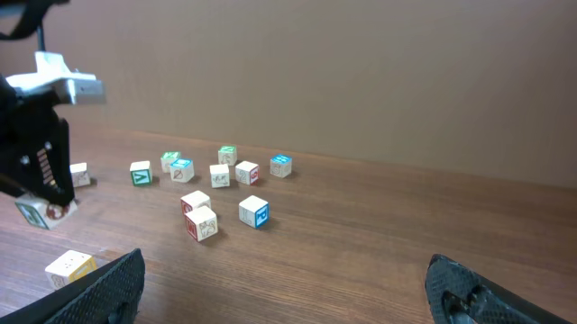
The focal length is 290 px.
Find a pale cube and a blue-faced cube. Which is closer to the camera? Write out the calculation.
Pale cube: pixel (73, 265), depth ≈ 29.1 cm
Blue-faced cube: pixel (253, 206), depth ≈ 39.8 cm
Depths: 29.1 < 39.8
Closer: pale cube
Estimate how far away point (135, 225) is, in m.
0.40
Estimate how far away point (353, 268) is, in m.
0.34
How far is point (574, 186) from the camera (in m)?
0.54
